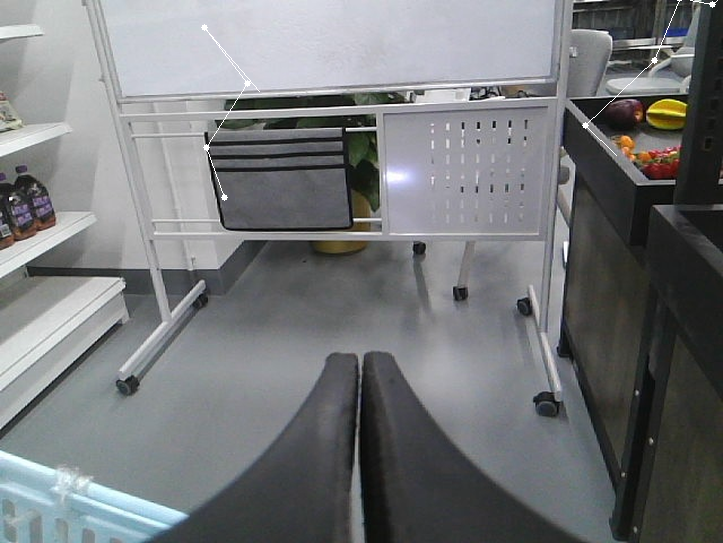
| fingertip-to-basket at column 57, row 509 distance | 30.9 cm |
